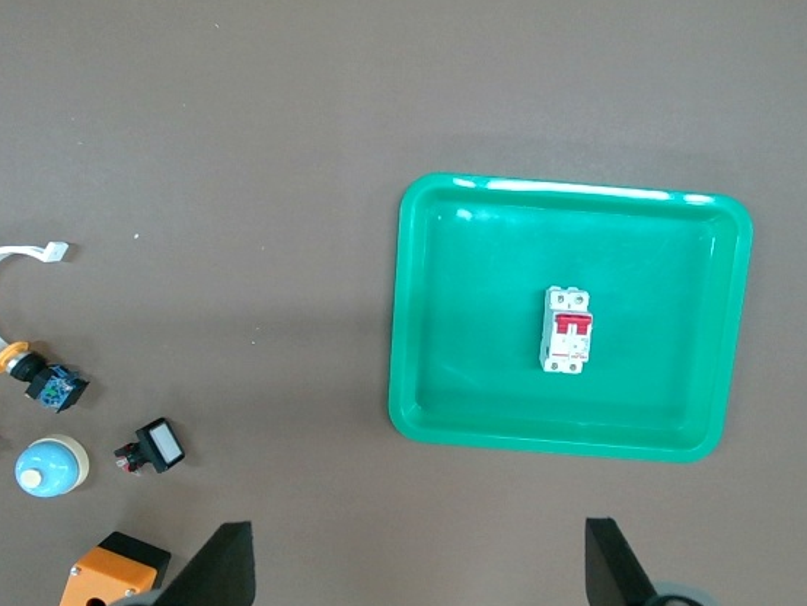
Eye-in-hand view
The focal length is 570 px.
To aim the arm at the circuit breaker at (567, 329), jog it 0.112 m to the right and 0.015 m up.
To aim the arm at the green tray at (417, 322), jog it 0.024 m to the left and 0.015 m up.
The remaining forward travel before the fingers are even with the circuit breaker at (567, 329) is 0.340 m.
Measured along the approach axis, the fingertips are short of the green tray at (417, 322) by 0.405 m.
